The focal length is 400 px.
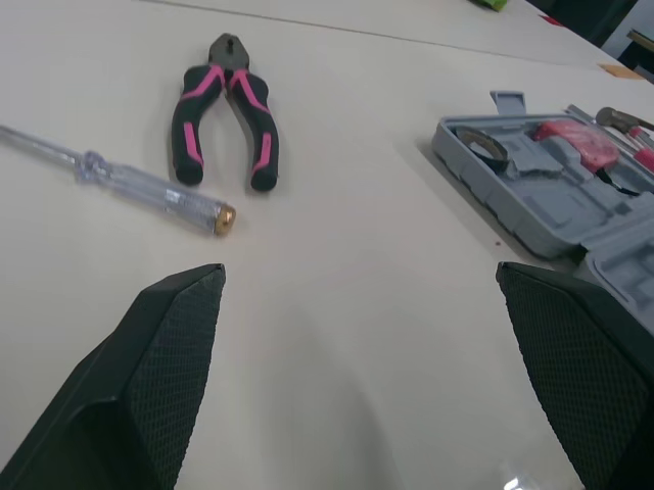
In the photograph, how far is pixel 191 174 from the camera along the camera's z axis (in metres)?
0.182

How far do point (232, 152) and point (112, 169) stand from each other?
60mm

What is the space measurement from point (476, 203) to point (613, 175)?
7.44 inches

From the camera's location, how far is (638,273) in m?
0.239

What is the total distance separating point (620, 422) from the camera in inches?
2.38

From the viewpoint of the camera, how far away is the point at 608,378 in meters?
0.063

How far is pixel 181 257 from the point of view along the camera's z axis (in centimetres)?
15.5

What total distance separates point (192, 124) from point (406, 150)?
0.138 meters

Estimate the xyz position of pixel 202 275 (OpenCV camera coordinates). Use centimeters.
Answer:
(-2.8, 0.7, 8.8)

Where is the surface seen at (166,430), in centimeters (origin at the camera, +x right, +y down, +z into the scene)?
(-2.7, 3.1, 6.5)

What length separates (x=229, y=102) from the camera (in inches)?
9.33

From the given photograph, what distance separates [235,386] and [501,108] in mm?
301

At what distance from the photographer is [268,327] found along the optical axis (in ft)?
0.486

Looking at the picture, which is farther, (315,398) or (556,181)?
(556,181)

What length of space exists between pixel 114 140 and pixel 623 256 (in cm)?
28.7

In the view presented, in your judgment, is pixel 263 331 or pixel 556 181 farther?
pixel 556 181

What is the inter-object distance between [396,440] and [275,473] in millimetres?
44

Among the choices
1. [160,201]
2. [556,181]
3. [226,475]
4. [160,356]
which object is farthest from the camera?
[556,181]

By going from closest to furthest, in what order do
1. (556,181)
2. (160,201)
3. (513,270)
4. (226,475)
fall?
1. (513,270)
2. (226,475)
3. (160,201)
4. (556,181)

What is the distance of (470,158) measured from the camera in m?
0.255

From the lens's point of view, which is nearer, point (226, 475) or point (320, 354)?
point (226, 475)

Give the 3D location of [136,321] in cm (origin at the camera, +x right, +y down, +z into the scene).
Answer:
(-3.2, 1.3, 6.7)

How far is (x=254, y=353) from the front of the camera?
0.140 metres
